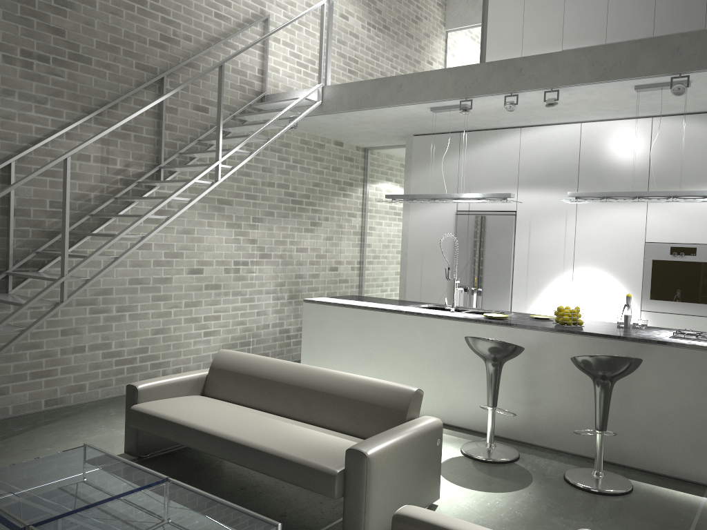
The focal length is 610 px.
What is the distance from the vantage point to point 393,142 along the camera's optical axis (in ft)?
27.8

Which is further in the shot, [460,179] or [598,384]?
[460,179]

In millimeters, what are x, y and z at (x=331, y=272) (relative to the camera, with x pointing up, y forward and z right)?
(-101, 8572, -304)

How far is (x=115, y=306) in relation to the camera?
232 inches

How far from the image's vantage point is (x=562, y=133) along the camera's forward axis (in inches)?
264

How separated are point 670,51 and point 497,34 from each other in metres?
5.02

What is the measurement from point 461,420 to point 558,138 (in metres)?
3.35

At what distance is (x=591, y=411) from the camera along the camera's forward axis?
4705 mm

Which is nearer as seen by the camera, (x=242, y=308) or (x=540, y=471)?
(x=540, y=471)

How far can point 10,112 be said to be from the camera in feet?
16.4

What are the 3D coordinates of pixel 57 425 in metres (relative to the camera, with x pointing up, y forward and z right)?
(-1.31, 4.99, -2.41)

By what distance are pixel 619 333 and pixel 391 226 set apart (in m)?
4.49

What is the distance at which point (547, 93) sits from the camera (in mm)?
5487

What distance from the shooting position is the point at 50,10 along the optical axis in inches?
206

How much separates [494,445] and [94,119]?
4.49 m

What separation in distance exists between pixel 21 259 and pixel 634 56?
5271 millimetres

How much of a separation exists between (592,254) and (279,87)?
13.6ft

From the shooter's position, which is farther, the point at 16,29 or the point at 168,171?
the point at 168,171

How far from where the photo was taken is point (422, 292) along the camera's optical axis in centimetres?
775

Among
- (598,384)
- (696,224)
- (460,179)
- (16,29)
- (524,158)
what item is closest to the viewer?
(598,384)

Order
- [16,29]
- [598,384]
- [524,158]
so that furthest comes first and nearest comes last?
[524,158], [16,29], [598,384]

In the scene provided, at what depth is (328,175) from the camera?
27.6ft

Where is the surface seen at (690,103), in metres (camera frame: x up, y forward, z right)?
(1.48, 5.64, 3.11)
